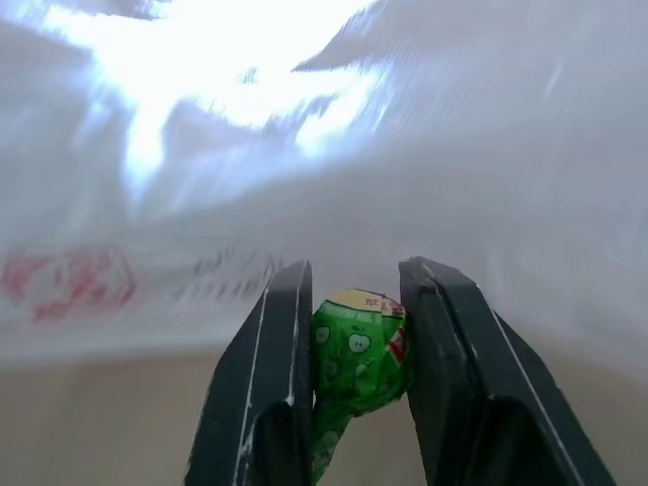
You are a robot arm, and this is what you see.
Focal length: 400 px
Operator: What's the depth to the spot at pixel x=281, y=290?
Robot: 7.8 centimetres
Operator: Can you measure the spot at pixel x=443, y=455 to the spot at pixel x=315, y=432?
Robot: 2.6 centimetres
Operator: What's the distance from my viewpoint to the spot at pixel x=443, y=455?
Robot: 6.4 centimetres
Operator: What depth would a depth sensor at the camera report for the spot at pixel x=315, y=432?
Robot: 7.8 centimetres
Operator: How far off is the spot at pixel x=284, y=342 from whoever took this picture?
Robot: 6.5 centimetres
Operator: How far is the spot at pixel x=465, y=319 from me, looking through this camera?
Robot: 6.7 centimetres
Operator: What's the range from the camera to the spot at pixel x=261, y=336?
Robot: 6.7 centimetres
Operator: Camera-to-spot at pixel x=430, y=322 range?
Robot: 6.9 centimetres
